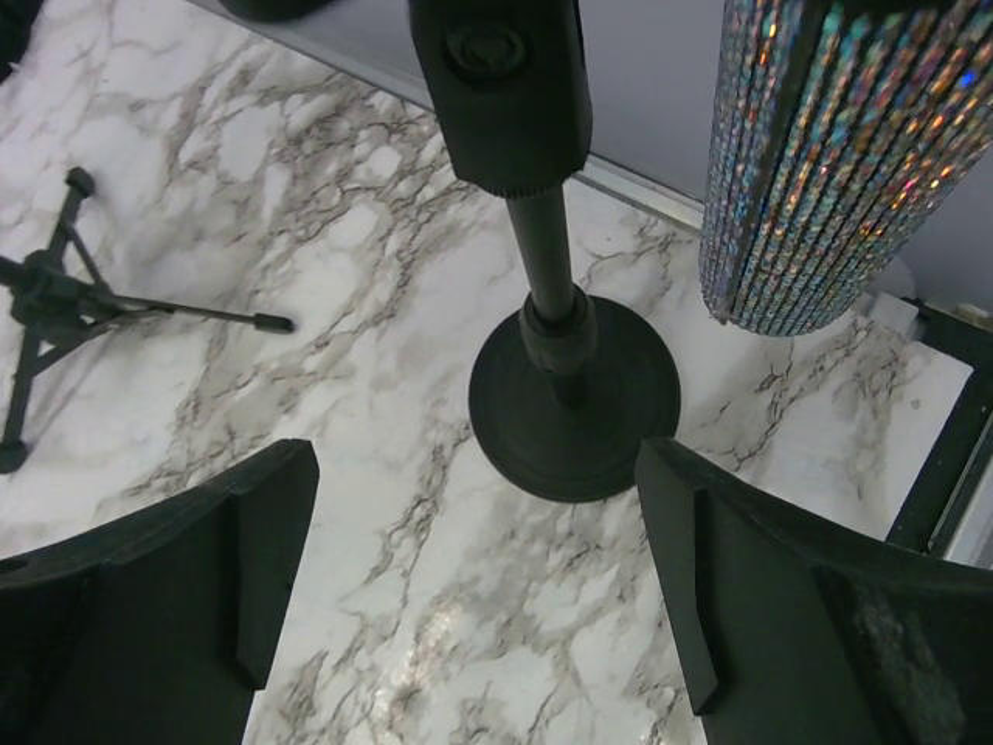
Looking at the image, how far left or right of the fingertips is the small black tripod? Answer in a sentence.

Taken left-right from the claw, the small black tripod is located 0.227 metres to the left.

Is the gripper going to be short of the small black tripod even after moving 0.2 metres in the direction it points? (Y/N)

N.

